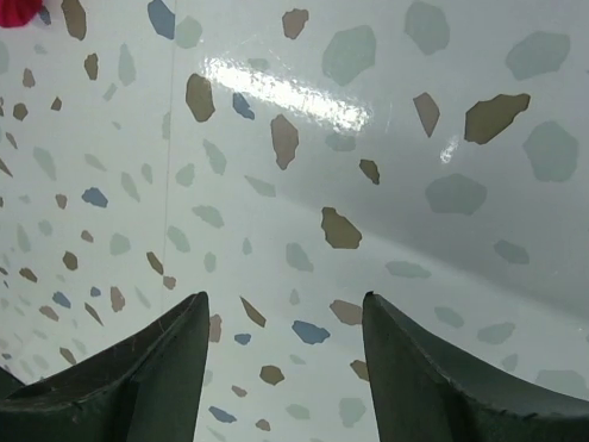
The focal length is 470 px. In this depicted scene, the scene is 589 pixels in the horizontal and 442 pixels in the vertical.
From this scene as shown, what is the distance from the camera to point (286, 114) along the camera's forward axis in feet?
0.578

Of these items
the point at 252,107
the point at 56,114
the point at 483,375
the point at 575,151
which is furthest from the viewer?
the point at 56,114

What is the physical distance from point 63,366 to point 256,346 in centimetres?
20.1

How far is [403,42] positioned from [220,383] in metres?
0.202

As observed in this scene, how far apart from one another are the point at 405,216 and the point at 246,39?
0.085 meters

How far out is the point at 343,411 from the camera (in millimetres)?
225

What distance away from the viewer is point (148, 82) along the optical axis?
0.201 metres

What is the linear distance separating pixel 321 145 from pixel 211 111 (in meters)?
0.050

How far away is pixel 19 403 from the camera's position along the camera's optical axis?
0.198 feet

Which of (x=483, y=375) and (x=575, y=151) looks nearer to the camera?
(x=483, y=375)

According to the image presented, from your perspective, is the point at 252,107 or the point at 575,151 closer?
the point at 575,151

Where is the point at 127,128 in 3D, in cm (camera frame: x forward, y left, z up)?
(21.7, 7.7, 4.3)

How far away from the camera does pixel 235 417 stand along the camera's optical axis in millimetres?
269

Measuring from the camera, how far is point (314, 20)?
0.517 feet

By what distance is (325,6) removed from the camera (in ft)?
0.506

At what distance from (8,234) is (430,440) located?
31.6 centimetres

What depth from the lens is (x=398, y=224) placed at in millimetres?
172

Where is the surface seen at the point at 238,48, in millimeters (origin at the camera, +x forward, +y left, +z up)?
(175, 21, 63)

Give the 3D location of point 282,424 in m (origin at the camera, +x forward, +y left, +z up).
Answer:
(0.251, 0.007, -0.112)

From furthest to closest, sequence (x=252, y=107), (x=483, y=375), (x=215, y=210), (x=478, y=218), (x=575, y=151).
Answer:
(x=215, y=210) → (x=252, y=107) → (x=478, y=218) → (x=575, y=151) → (x=483, y=375)

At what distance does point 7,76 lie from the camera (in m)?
0.243

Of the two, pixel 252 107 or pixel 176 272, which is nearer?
pixel 252 107

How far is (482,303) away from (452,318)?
0.044 ft
